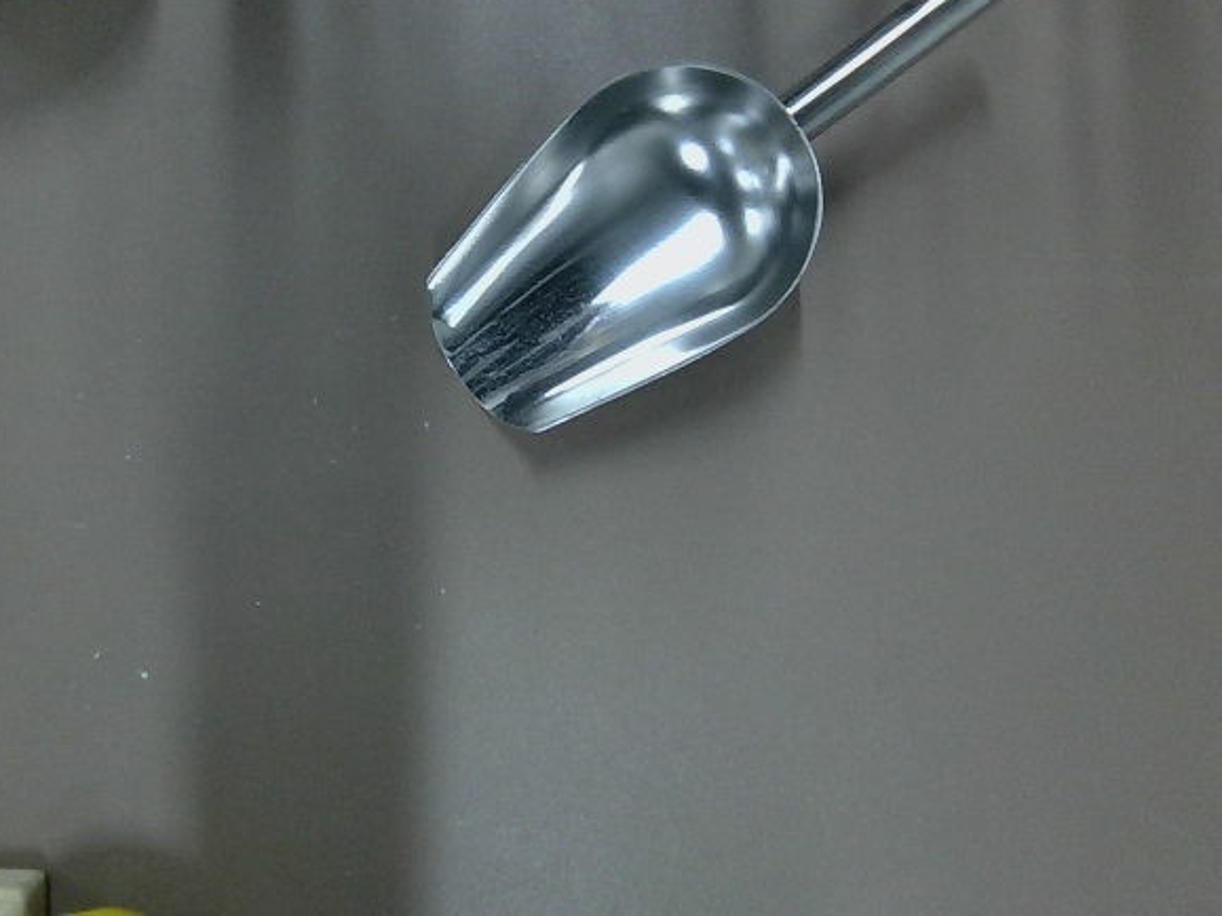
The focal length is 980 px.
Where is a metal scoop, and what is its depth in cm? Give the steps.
Location: (632, 243)
Opposite edges: (689, 66), (807, 264)
Size in pixels = √((807 − 689)² + (264 − 66)²) = 230 px
Real size ≈ 7.6 cm
Distance = focal length × real size ÷ size in pixels = 980 × 7.6 ÷ 230 = 32.4 cm
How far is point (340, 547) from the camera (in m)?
0.363
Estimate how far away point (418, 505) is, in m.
0.363
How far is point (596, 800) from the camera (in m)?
0.357
